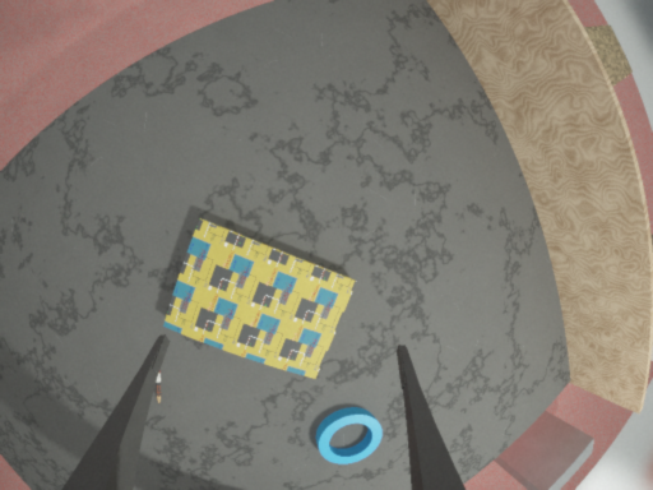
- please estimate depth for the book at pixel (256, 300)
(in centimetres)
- The book at pixel (256, 300) sits about 39.0 centimetres away.
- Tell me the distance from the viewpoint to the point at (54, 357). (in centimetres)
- Roughly 34.1 centimetres from the viewpoint.
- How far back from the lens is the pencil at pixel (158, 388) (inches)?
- Estimated at 15.0 inches.
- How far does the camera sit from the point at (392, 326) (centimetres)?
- Its depth is about 46.7 centimetres.
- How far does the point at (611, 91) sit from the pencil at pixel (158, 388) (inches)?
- Approximately 31.5 inches.
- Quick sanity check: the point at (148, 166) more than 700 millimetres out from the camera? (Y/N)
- N
